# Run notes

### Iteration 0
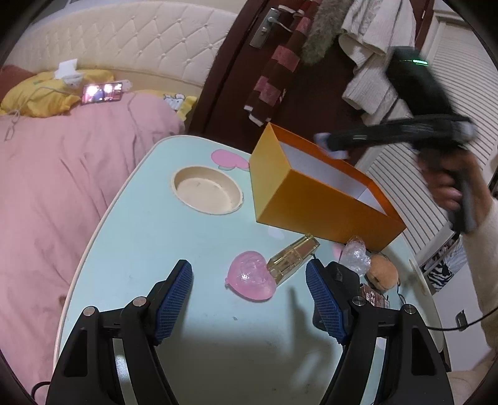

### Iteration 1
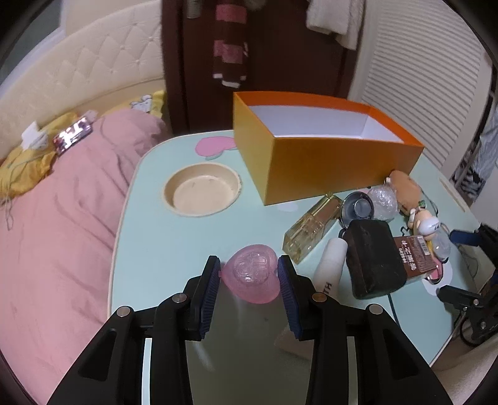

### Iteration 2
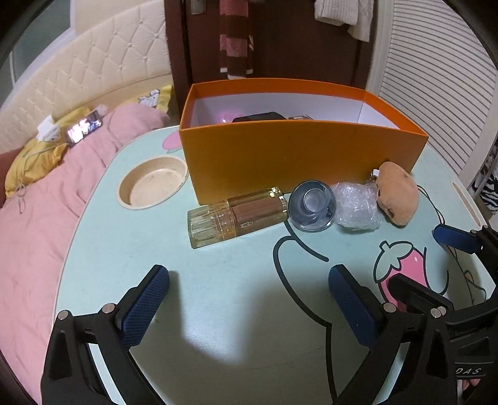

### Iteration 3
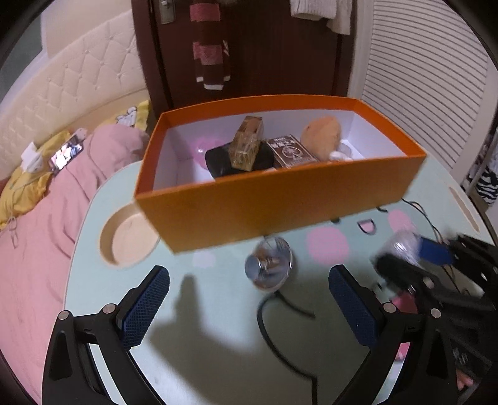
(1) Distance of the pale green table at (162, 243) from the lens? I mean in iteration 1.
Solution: 14.1 cm.
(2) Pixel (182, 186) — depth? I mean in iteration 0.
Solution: 19.9 cm.
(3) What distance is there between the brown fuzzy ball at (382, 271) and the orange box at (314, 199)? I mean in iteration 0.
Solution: 13.7 cm.
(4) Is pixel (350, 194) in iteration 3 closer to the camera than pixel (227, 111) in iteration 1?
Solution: Yep.
